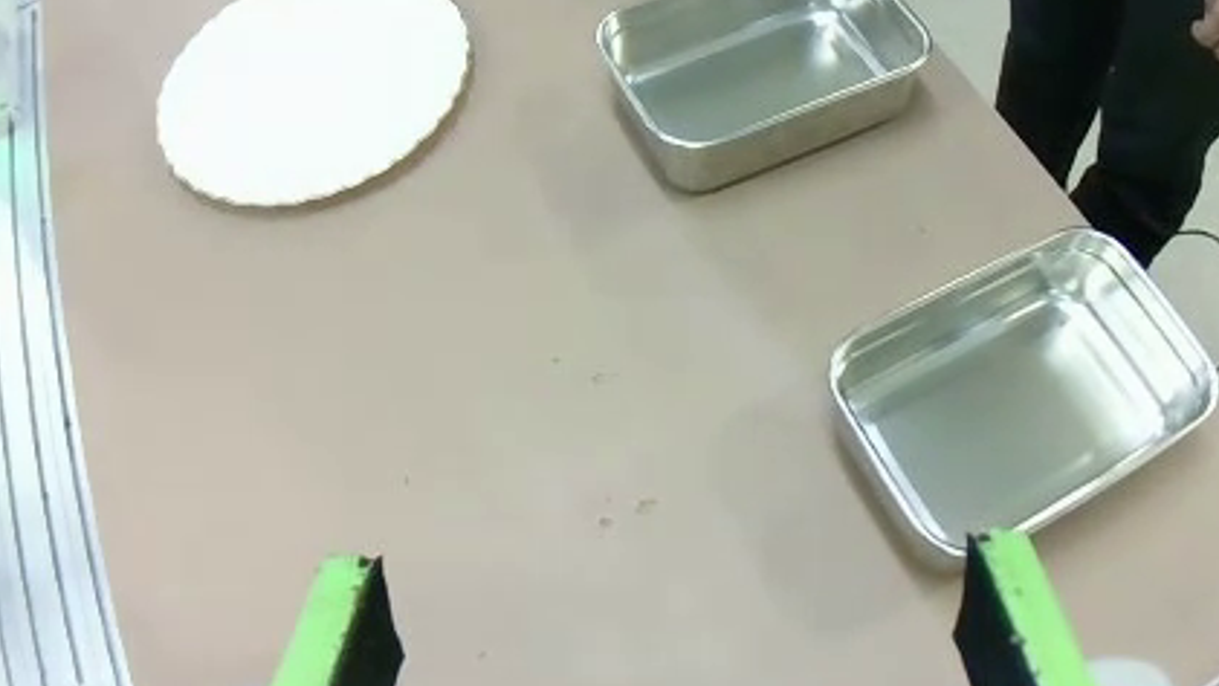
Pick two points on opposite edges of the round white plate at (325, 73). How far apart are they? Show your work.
Real span ≈ 22.0 cm
Edge pixels: (166, 157), (456, 12)
Span in the image = √((456 − 166)² + (157 − 12)²) = 324 px
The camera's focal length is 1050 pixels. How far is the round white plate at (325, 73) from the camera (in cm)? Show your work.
Depth = focal length × real span / span in the image = 1050 × 22.0 / 324 = 71.3 cm
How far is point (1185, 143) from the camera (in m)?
1.002
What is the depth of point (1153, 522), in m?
0.485
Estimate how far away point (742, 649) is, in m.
0.469
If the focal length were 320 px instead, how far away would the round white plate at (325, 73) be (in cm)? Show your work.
Depth = focal length × real span / span in the image = 320 × 22.0 / 324 = 21.7 cm
